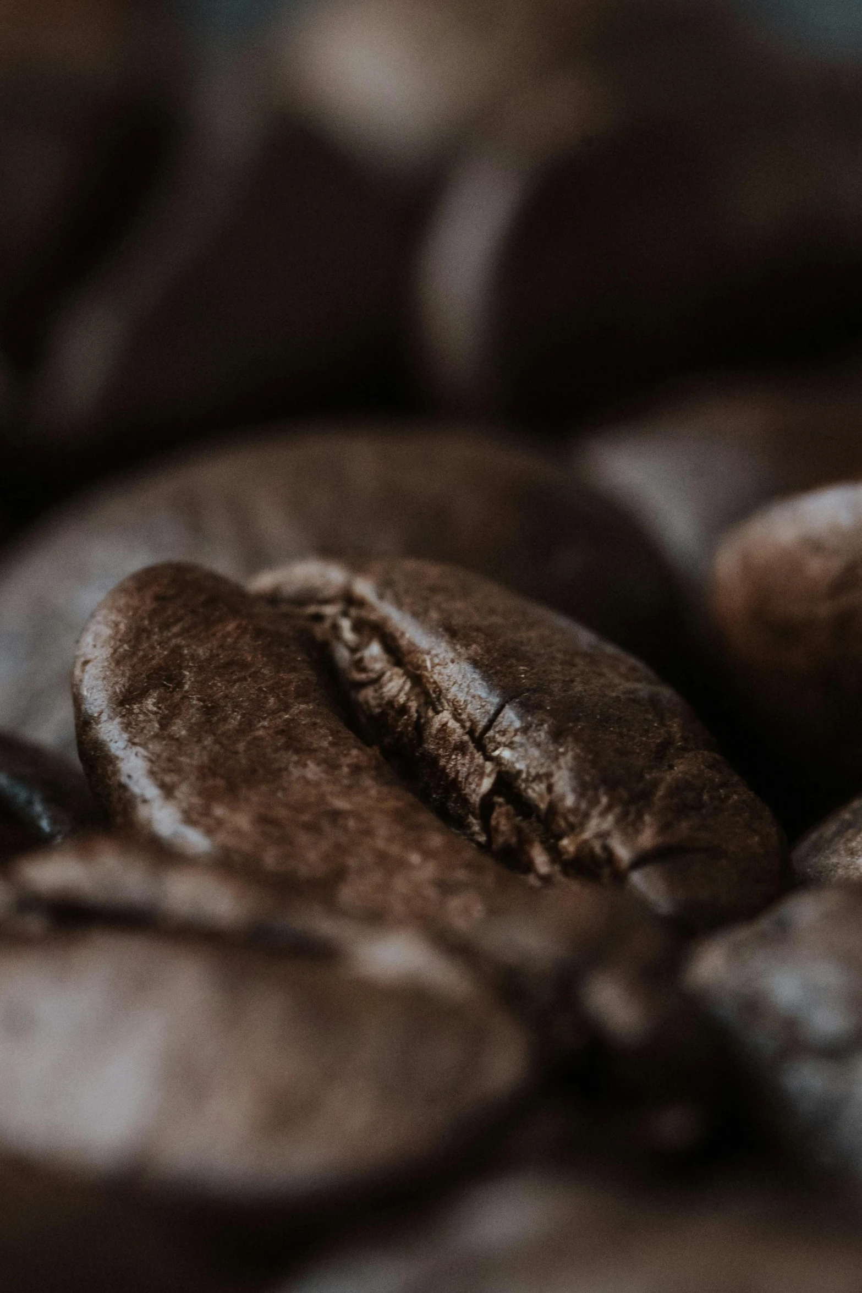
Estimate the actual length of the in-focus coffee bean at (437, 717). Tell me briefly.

close to 1.1 cm

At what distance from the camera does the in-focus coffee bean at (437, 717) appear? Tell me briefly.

Looks like 3.2 cm.

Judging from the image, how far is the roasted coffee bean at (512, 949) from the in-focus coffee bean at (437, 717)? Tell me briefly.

Estimated: 0.6 cm.

